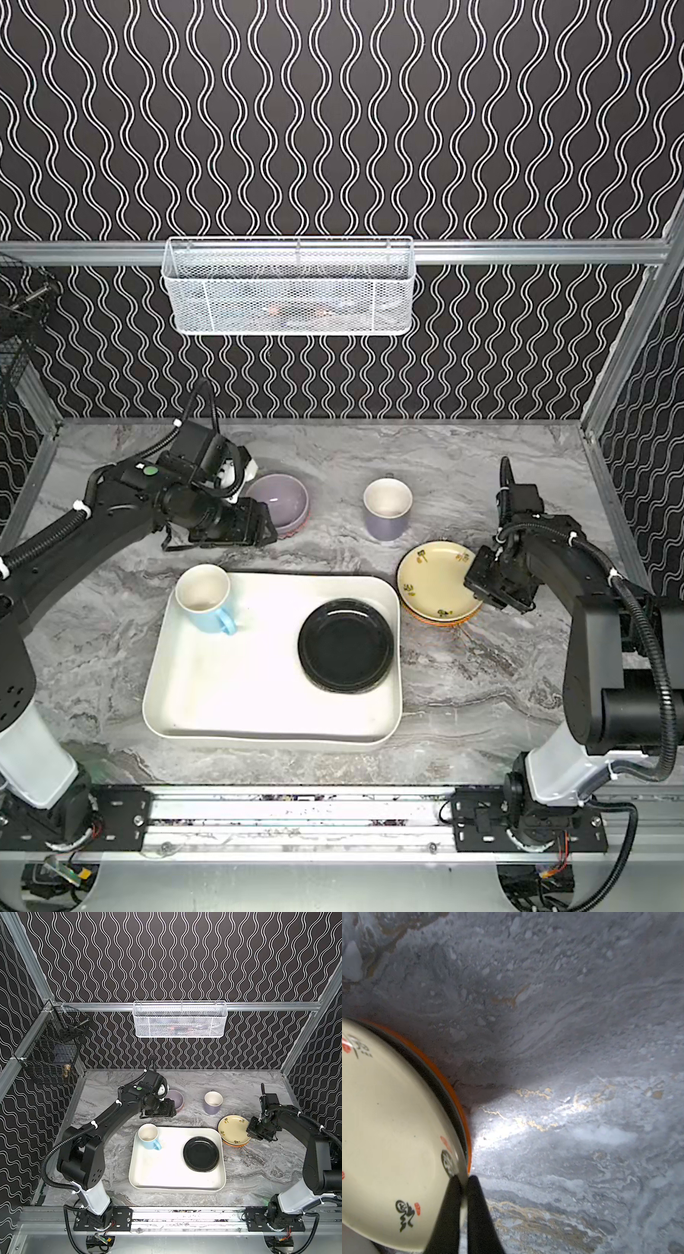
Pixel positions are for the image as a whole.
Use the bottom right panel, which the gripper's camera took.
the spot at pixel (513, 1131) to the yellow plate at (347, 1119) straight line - 11.2 centimeters.
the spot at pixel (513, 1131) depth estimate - 13.1 centimeters.
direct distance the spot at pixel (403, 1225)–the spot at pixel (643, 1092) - 17.2 centimeters.
